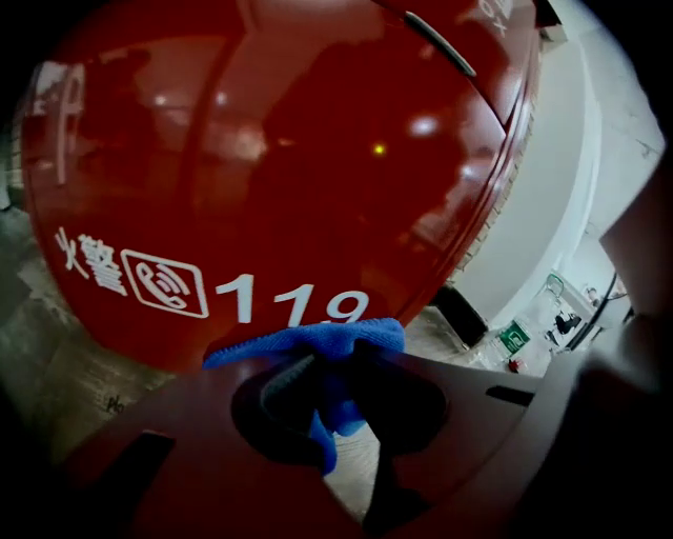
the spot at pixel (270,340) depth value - 8.5 centimetres
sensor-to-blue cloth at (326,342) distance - 8.6 centimetres
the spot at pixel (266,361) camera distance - 6.7 centimetres
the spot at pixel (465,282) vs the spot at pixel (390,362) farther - the spot at pixel (465,282)
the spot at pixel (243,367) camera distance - 5.8 centimetres
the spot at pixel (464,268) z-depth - 48.2 centimetres
